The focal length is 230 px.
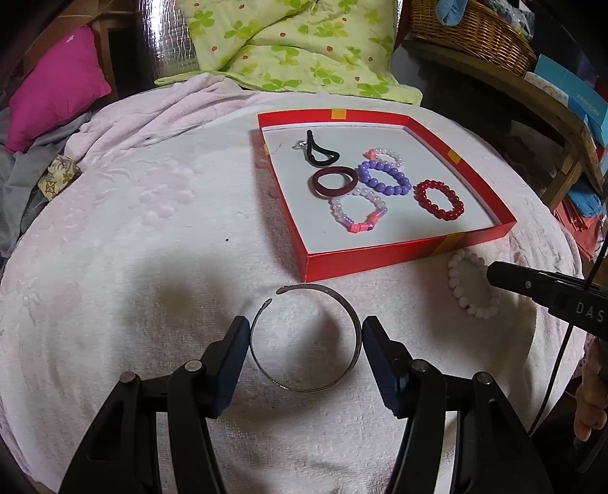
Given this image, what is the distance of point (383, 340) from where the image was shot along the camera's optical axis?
0.315 feet

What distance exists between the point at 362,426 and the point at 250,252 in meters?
0.150

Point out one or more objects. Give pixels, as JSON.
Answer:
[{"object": "metal bangle", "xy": [306, 338]}]

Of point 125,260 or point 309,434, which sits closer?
point 309,434

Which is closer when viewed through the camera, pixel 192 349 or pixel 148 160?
pixel 192 349

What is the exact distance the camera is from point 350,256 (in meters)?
0.149

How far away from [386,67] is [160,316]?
101.7 centimetres

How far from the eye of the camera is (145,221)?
0.195m

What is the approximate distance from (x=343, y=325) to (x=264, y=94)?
55.4 cm

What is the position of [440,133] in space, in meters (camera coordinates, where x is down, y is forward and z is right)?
(-0.285, 0.398, 0.306)

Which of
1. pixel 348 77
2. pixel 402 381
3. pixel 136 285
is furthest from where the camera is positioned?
pixel 348 77

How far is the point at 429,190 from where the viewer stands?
233 millimetres

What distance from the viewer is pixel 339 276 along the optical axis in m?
0.169

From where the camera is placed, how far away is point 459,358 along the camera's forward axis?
133 millimetres

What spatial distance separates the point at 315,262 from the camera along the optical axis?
0.471ft

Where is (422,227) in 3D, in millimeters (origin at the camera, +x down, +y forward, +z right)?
(-31, 198, 112)

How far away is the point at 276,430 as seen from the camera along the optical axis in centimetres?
10.9

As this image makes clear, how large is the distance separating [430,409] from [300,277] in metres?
0.128
